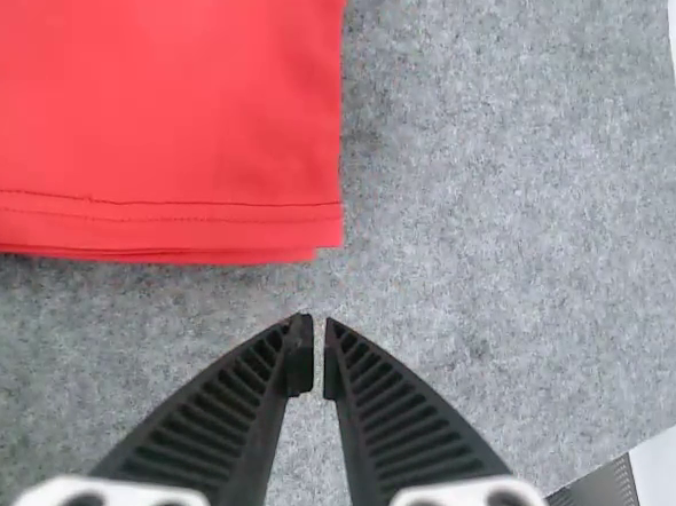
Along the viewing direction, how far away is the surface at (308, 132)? 21.4 cm
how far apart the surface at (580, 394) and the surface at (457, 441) 26.6 cm
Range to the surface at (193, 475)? 8.3 cm
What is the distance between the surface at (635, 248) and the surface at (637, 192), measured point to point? 3.6 cm
